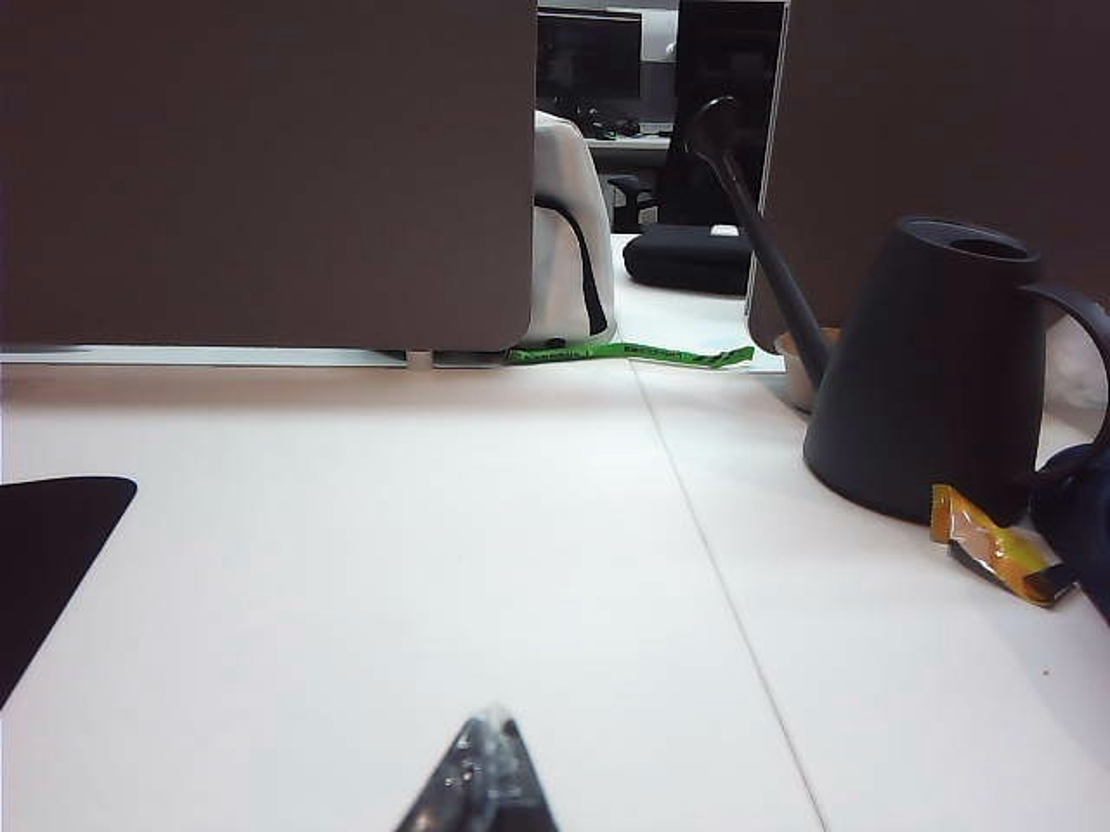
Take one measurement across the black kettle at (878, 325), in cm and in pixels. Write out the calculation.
Physical span ≈ 18.0 cm
Endpoints: (809, 465), (932, 218)
Span in pixels = √((932 - 809)² + (465 - 218)²) = 276 px
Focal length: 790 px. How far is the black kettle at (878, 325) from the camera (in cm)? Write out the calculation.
Depth = focal length · physical span / span in pixels = 790 · 18.0 / 276 = 51.5 cm
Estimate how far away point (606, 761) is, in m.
0.32
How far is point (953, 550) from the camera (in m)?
0.47
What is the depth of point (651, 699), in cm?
34.6
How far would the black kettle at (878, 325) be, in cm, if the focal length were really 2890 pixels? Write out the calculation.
Depth = focal length · physical span / span in pixels = 2890 · 18.0 / 276 = 188.5 cm
